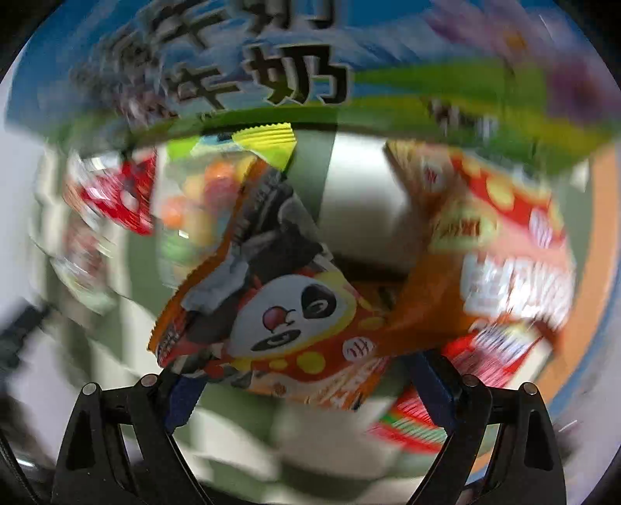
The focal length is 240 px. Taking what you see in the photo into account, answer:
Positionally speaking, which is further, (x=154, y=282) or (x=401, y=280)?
(x=154, y=282)

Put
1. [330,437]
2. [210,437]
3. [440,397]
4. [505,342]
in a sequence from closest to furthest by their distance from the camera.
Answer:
1. [440,397]
2. [505,342]
3. [330,437]
4. [210,437]

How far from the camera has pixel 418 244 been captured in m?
0.10

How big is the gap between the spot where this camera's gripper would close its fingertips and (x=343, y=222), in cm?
6.1

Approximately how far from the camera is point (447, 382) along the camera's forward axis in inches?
2.65

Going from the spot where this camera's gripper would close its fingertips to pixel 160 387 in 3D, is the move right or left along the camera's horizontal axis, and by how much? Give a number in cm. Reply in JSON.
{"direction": "left", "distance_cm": 5.2}

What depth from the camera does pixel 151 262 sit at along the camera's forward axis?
0.469 ft

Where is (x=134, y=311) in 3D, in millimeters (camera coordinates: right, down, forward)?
(-142, 40, 156)

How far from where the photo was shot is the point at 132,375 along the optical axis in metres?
0.17

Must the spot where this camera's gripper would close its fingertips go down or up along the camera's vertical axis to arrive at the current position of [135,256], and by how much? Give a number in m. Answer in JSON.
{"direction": "up", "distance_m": 0.040}

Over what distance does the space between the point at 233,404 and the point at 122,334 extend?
0.12 meters

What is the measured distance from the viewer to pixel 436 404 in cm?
6.7

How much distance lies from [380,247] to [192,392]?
99mm

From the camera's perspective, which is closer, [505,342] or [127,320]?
[505,342]

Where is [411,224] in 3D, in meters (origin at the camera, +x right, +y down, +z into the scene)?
(0.046, -0.017, 0.100)

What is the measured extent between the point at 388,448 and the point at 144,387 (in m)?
0.15

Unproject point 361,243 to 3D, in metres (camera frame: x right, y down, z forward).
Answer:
(0.024, -0.008, 0.105)

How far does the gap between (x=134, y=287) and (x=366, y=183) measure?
0.18 m

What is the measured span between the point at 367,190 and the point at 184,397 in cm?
11.3

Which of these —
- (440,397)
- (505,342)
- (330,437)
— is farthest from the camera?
(330,437)

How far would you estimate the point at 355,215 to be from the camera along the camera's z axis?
10.5cm

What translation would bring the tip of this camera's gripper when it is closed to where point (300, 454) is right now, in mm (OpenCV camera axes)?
(-7, 104, 5)

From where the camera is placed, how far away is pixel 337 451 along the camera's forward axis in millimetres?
127

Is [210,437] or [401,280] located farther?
[210,437]

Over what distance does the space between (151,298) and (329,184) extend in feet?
0.47

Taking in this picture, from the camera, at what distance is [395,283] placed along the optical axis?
102 mm

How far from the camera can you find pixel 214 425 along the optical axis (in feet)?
0.50
